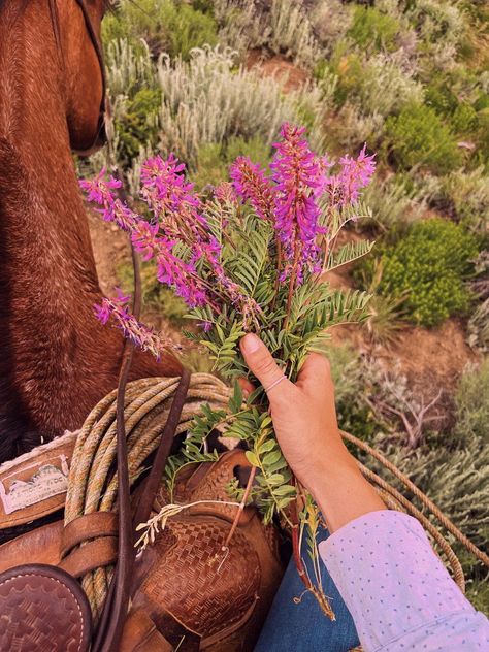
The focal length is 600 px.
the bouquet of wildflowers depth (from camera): 0.57 meters
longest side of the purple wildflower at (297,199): 0.12 meters
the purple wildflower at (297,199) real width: 0.04 meters
